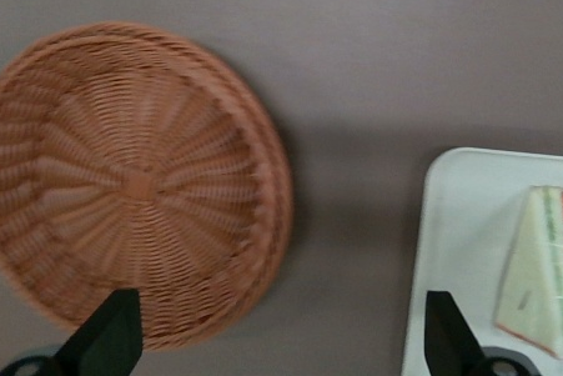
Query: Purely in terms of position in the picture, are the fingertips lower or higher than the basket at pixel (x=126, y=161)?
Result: Lower.
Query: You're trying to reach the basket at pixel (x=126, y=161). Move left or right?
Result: Left.
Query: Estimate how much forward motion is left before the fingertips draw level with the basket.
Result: Around 29.3 centimetres.
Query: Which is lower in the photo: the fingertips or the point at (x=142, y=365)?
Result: The point at (x=142, y=365).
